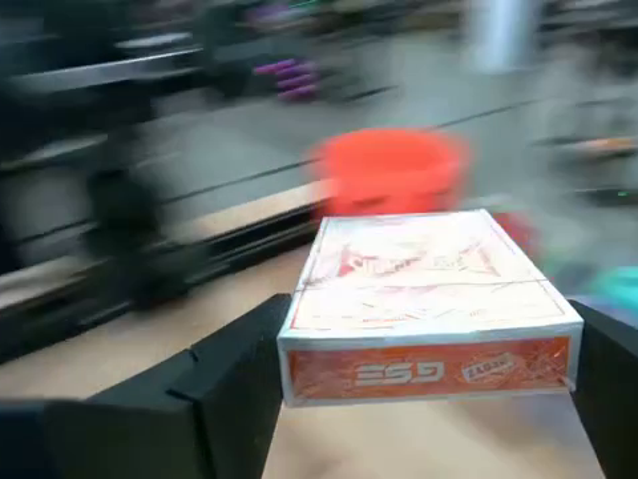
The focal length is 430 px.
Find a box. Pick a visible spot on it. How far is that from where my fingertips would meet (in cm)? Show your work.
Where the fingertips would meet: pixel (427, 314), depth ≈ 10.9 cm
Box: pixel (429, 317), depth ≈ 9.6 cm
Forward = object depth - fingertip depth = 9.6 - 10.9 = -1.3 cm
Right of the fingertips ≈ -0.1 cm
Down from the fingertips ≈ -0.2 cm
Total distance = √(forward² + right² + down²) = √((-1.3)² + (-0.1)² + (-0.2)²) = 1.3 cm
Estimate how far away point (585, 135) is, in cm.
343.9
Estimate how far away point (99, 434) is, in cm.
4.3
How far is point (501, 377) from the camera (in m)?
0.094
